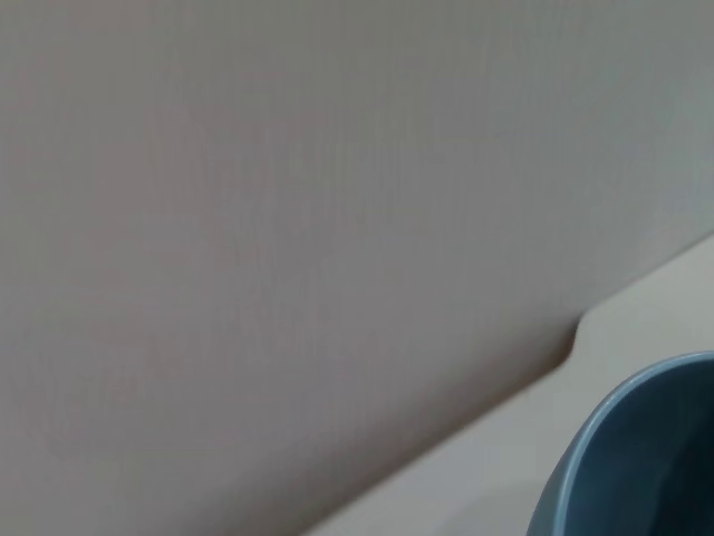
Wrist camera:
From this vantage point, how far off is point 279,384? Answer in a sentence. Answer: Relative to the camera, point 279,384 sits at a depth of 30.5cm.
Estimate the distance between the camera and point 34,354. Answer in a sentence. Answer: The range from the camera to point 34,354 is 22.7cm.
Does the grey wall at 279,223 fall at a range of less than 44cm from the camera? Reply YES or NO. Answer: YES
Estimate the distance between the camera and point 517,381. Answer in a sentence. Answer: The range from the camera to point 517,381 is 43.6cm.
Point 210,232 or point 637,60, which one's closer? Answer in a sentence. Answer: In this photo, of point 637,60 and point 210,232, the one closer to the camera is point 210,232.
Estimate the distance between the camera and point 619,313. Answer in a sentence. Answer: Point 619,313 lies at roughly 44.6cm from the camera.
distance the grey wall at 279,223 and point 637,60
Answer in a sentence. Answer: From the grey wall at 279,223 to point 637,60 it is 20.2cm.
